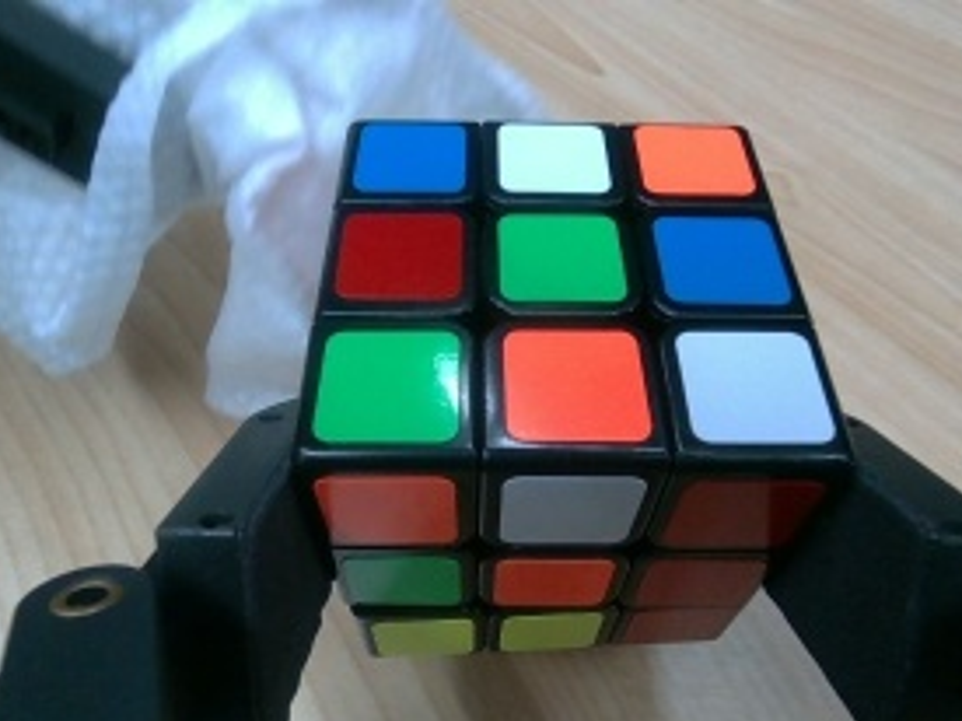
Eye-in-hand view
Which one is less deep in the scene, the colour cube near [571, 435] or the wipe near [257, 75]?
Pretty sure it's the colour cube.
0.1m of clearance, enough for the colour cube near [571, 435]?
Yes
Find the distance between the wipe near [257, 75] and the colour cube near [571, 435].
Straight line: 7.9cm.
